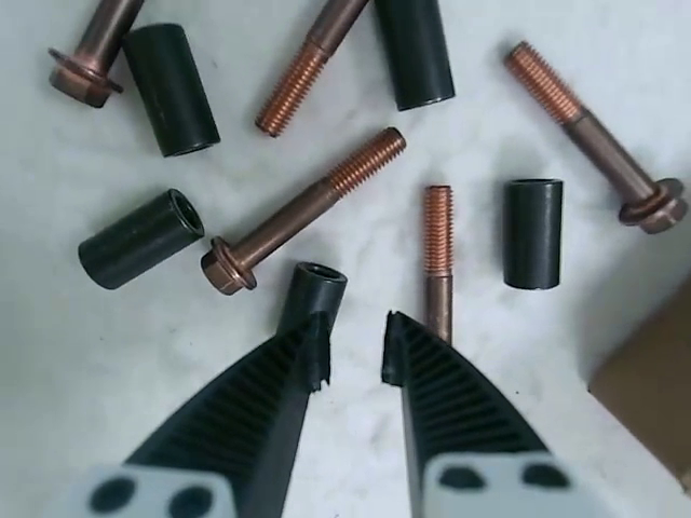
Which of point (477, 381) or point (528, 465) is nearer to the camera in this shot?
point (528, 465)

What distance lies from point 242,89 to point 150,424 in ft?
0.396

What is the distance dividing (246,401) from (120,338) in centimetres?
8.9

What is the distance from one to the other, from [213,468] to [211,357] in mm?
92

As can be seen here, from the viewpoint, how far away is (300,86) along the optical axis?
0.144m

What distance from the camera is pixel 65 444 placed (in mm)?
175

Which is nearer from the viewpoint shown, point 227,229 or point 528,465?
point 528,465

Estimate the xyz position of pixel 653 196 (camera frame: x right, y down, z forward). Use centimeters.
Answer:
(9.3, -1.9, 15.2)

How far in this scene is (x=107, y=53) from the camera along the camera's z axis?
5.37 inches

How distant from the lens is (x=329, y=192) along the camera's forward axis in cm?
15.0

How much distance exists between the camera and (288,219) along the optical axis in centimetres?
15.0

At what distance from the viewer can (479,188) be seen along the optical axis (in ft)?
0.530

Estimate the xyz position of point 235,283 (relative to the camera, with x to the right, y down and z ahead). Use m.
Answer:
(-0.037, 0.007, 0.150)

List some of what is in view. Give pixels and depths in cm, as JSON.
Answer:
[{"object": "long copper-coloured metal bolts", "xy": [308, 206], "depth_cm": 15.0}, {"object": "short black tube sleeves", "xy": [141, 239], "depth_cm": 14.4}]

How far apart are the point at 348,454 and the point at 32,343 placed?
11.7 centimetres

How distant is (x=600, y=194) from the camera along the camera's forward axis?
164mm

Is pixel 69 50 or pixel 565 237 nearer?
pixel 69 50

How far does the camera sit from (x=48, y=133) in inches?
5.92
